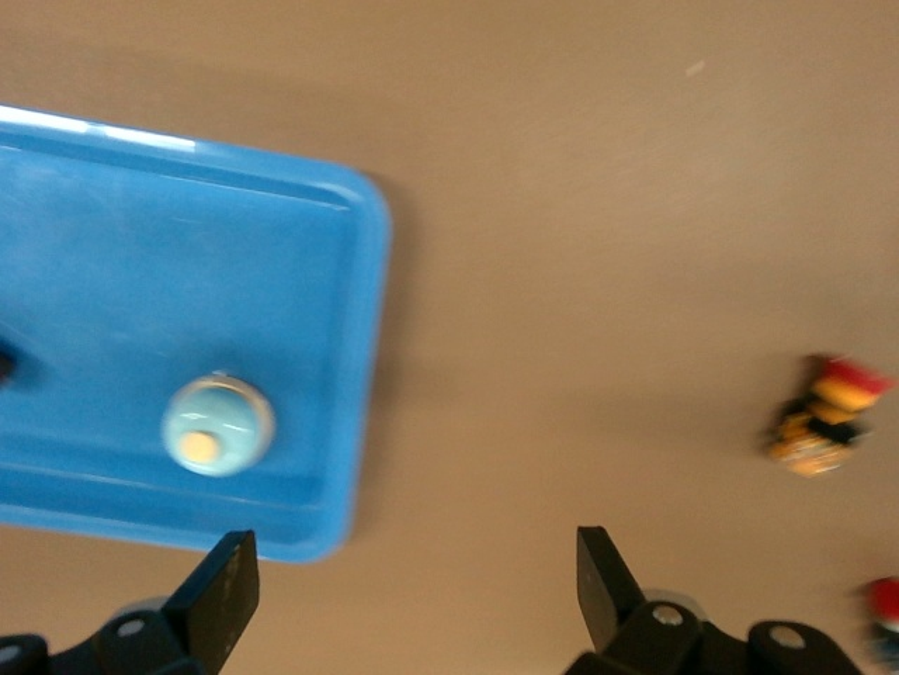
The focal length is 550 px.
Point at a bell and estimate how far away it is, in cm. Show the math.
Position in the image: (217, 426)
Edge pixels: (170, 402), (266, 450)
Size in the image = sqrt((266 - 170)**2 + (450 - 402)**2) = 107 px
True size ~ 6.5 cm
Distance from the camera = focal length * true size / size in the image = 550 * 6.5 / 107 = 33.4 cm
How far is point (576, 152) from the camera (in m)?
0.332
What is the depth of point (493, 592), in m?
0.410
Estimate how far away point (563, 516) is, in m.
0.395
